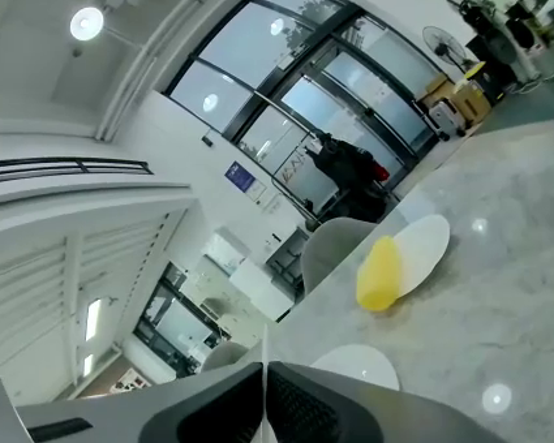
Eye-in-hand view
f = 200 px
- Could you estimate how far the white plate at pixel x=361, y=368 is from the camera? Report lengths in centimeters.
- It's roughly 16.1 cm from the lens.
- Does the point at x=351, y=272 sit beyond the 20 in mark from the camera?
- No.
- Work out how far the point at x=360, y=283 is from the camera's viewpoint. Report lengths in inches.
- Roughly 8.9 in.
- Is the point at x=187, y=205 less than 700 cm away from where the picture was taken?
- Yes.
